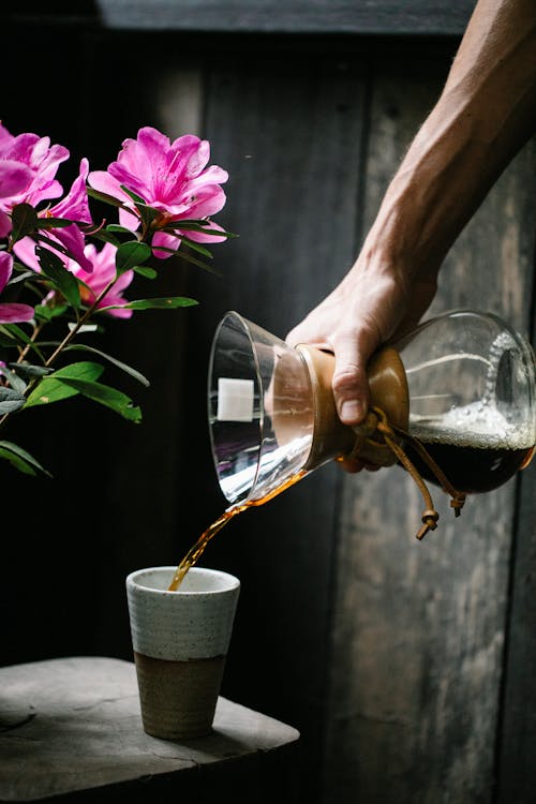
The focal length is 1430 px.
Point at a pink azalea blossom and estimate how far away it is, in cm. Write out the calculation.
Location: (166, 183)
Opposite edges: (117, 158), (219, 210)
Apparent size = sqrt((219 - 117)^2 + (210 - 158)^2) = 114 px
True size: about 7.0 cm
Distance = focal length * true size / apparent size = 1430 * 7.0 / 114 = 87.8 cm
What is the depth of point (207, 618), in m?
0.91
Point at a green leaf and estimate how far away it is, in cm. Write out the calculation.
Location: (155, 303)
Opposite edges: (101, 308), (197, 301)
Apparent size = sqrt((197 - 101)^2 + (308 - 301)^2) = 96 px
True size: about 6.2 cm
Distance = focal length * true size / apparent size = 1430 * 6.2 / 96 = 92.4 cm
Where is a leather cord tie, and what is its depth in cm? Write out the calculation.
Location: (391, 442)
Opposite edges: (368, 414), (456, 516)
Apparent size = sqrt((456 - 368)^2 + (516 - 414)^2) = 135 px
True size: about 8.6 cm
Distance = focal length * true size / apparent size = 1430 * 8.6 / 135 = 91.1 cm
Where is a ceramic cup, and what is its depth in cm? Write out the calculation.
Location: (180, 646)
Opposite edges: (176, 739), (189, 569)
Apparent size = sqrt((189 - 176)^2 + (739 - 569)^2) = 170 px
True size: about 10.8 cm
Distance = focal length * true size / apparent size = 1430 * 10.8 / 170 = 90.8 cm
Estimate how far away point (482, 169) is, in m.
1.08
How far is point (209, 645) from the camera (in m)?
0.91
